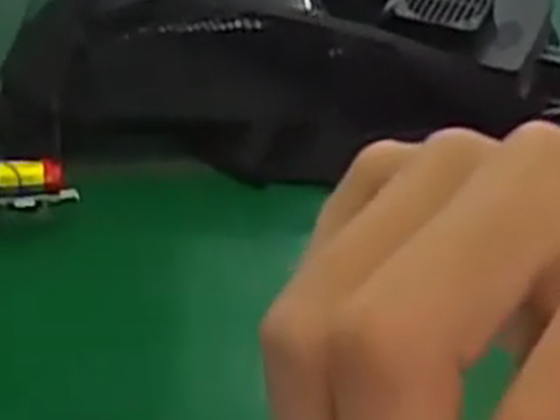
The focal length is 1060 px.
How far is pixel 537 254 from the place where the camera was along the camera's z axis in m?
0.158

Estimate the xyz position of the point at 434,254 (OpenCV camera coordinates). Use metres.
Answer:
(0.023, 0.007, 0.158)

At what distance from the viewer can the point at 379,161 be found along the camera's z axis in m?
0.196

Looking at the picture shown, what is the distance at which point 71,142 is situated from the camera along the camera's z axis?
1.597ft

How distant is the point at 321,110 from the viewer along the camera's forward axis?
48.8 cm

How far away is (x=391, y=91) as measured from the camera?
484 mm

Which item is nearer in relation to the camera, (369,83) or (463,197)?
(463,197)

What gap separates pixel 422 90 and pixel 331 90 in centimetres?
4.2

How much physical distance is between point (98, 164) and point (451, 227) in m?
0.347

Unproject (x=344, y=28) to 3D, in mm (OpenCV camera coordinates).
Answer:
(30, -83, 482)

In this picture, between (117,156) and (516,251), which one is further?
(117,156)

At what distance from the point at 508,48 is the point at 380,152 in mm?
316

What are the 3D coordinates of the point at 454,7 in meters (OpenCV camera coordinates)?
(0.083, -0.096, 0.496)

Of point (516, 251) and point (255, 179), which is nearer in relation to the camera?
point (516, 251)

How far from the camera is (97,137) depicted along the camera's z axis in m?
0.489

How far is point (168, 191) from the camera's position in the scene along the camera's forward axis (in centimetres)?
48.9

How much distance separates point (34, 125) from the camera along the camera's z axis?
1.627ft

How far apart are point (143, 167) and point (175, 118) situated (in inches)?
1.07

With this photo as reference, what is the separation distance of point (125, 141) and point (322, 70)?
3.84 inches

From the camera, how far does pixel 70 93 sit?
485 millimetres
